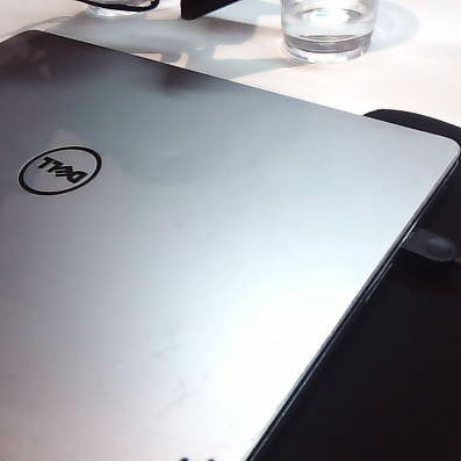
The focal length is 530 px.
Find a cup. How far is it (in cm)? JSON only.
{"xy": [324, 29], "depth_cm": 36.8}
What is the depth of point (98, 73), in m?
0.331
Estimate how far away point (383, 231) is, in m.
0.217
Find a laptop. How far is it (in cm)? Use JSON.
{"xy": [128, 246], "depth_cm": 22.0}
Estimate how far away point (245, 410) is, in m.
0.165
